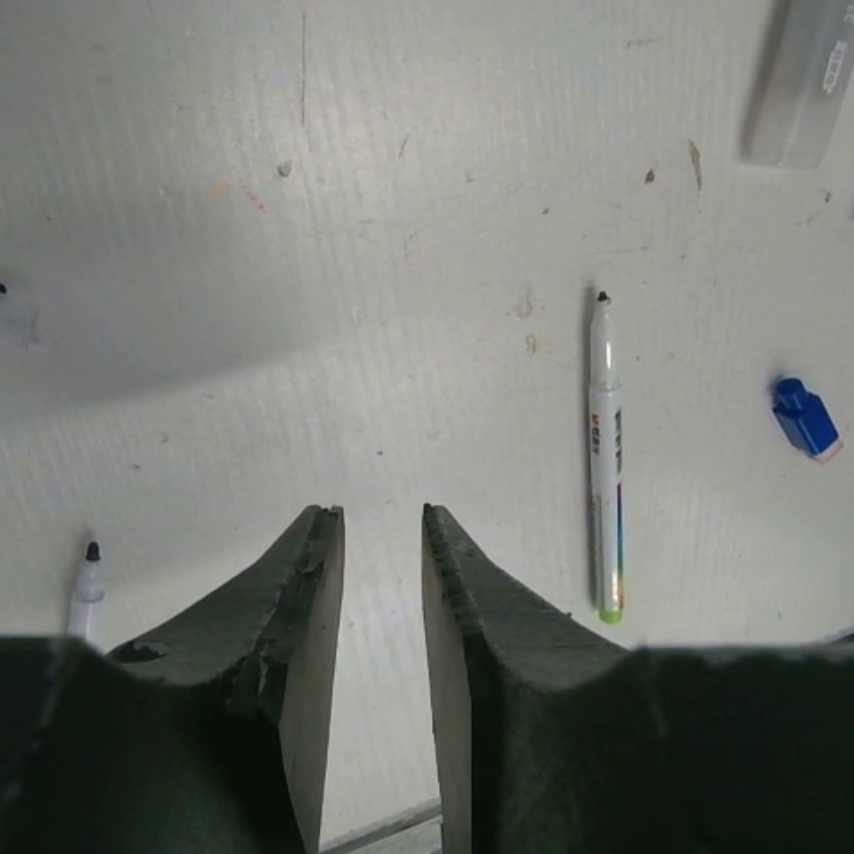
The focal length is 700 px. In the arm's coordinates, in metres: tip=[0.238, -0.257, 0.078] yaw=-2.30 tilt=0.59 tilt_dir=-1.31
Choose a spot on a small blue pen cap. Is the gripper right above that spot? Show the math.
Small blue pen cap: pixel (799, 410)
Going straight down, the gripper lands at: (308, 419)
Error right in the picture ≈ 0.181 m
Error up in the picture ≈ -0.015 m
Picture right, in the arm's axes = (cos(yaw), sin(yaw)) = (cos(-2.30), sin(-2.30)) = (-0.666, -0.746)
Picture up, in the arm's axes = (-sin(yaw), cos(yaw)) = (0.746, -0.666)
Move = error right * picture right + error up * picture up = 0.181 * (-0.666, -0.746) + (-0.015) * (0.746, -0.666) = (-0.132, -0.125) m
Target = tip + move = (0.238, -0.257) + (-0.132, -0.125) = (0.106, -0.382) m
Length of the move = sqrt((-0.132)^2 + (-0.125)^2) = 0.182 m
Lined up (within 0.02 m)? 0.182 >= 0.02, so no
